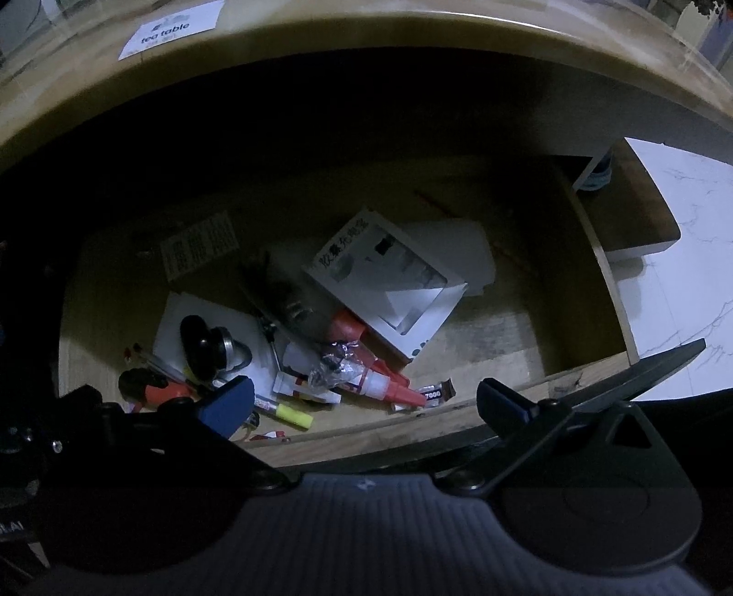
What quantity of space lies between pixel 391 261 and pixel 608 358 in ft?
0.664

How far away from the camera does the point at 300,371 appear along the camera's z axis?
0.891 ft

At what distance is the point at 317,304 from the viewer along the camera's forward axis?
0.946 ft

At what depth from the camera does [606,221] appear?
1.330 feet

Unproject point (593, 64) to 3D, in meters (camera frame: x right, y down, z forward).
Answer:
(0.110, -0.114, 0.109)

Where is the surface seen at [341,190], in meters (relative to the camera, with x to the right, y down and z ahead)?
(-0.028, -0.115, 0.352)

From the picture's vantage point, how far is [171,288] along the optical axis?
308mm

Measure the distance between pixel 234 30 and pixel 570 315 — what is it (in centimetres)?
33.3

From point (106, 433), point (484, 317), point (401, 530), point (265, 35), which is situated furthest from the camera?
point (484, 317)

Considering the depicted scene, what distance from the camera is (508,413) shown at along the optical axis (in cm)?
10.5

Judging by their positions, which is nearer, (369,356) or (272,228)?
(369,356)

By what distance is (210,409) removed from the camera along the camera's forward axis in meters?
0.099

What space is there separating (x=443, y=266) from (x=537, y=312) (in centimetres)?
11.7

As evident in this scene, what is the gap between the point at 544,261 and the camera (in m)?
0.317

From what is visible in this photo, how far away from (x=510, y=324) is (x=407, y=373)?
0.373ft

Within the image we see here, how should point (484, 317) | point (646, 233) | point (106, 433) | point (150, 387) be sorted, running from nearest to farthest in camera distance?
point (106, 433) < point (150, 387) < point (484, 317) < point (646, 233)

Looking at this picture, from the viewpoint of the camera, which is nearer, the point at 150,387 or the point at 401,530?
the point at 401,530

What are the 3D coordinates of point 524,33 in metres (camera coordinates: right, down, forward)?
(0.064, -0.109, 0.098)

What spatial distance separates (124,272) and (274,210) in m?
0.182

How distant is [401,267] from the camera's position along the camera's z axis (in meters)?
0.292

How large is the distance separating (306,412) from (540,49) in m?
0.295

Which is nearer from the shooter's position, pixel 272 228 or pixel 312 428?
pixel 312 428

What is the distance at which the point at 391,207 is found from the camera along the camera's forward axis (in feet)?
1.137
